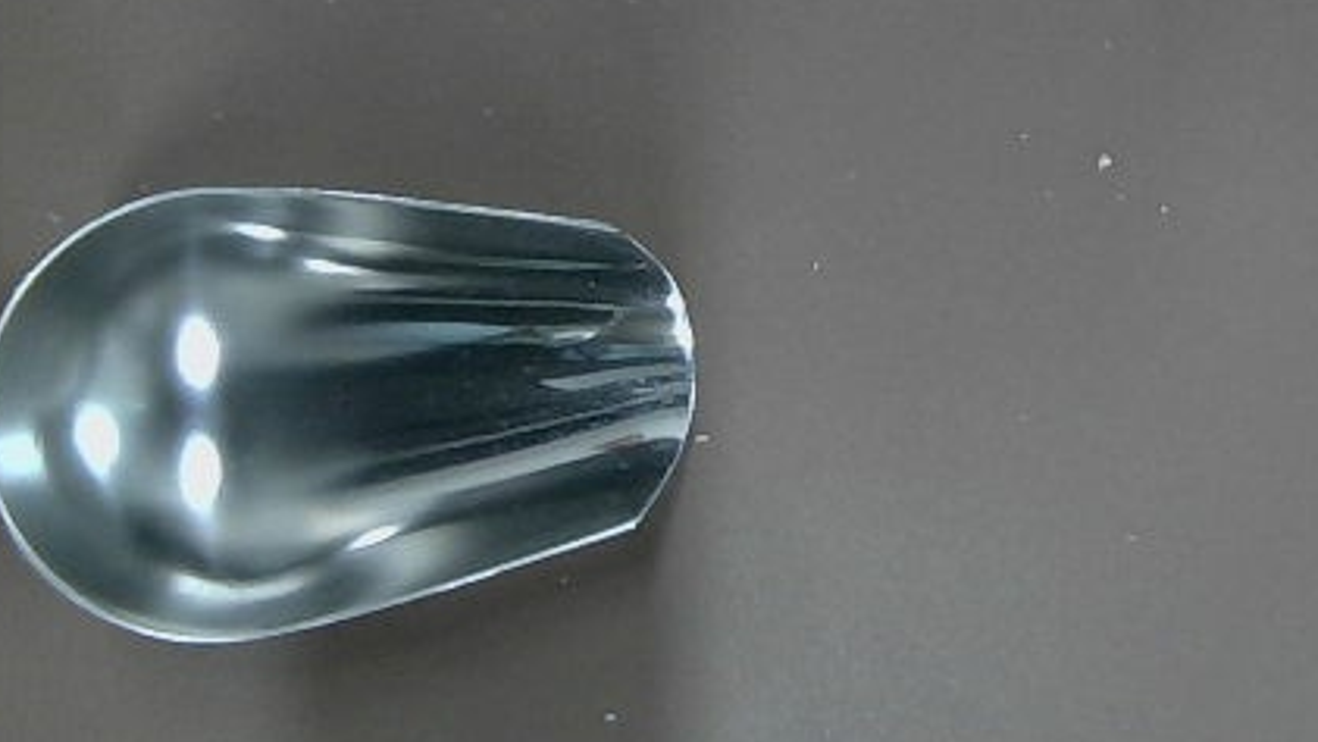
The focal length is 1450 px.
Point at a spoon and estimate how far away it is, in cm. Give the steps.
Position in the image: (264, 414)
Endpoints: (248, 192), (248, 637)
Apparent span = 637 - 192 = 445 px
Physical span: about 9.6 cm
Distance from the camera = focal length * physical span / apparent span = 1450 * 9.6 / 445 = 31.3 cm
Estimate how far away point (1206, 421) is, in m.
0.34
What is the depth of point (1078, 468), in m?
0.34
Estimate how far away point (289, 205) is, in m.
0.31
